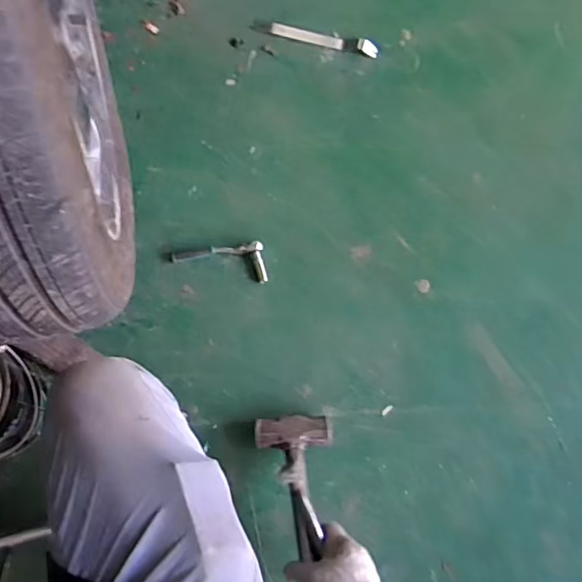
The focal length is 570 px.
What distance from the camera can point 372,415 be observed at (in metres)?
0.86

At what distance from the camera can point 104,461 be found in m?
0.56

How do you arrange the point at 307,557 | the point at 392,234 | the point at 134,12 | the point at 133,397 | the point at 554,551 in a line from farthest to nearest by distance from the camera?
the point at 134,12
the point at 392,234
the point at 554,551
the point at 307,557
the point at 133,397

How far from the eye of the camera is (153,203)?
3.131 feet

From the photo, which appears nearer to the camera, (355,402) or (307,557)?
(307,557)

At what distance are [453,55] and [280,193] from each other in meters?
0.42

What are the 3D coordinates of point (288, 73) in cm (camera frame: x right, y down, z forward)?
(-0.6, -38.9, 103.5)

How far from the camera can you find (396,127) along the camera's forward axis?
994 millimetres

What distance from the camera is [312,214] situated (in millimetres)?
951

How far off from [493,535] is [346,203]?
0.55m

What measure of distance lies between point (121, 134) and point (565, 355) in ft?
2.60

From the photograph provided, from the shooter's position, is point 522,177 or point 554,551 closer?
point 554,551

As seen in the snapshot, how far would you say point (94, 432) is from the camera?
22.73 inches

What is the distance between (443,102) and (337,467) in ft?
2.12

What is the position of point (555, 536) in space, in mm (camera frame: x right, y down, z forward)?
(372, 348, 814)

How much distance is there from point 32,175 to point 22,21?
10.2 cm

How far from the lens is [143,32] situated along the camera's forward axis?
104.1cm

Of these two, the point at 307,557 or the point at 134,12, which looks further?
the point at 134,12

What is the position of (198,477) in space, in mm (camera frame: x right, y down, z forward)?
(-92, 185, 550)

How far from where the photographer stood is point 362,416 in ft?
2.82

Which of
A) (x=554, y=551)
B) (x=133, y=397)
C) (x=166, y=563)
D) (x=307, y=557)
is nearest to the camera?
(x=166, y=563)

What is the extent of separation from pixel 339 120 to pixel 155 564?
767 millimetres

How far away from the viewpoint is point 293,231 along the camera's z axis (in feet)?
3.09
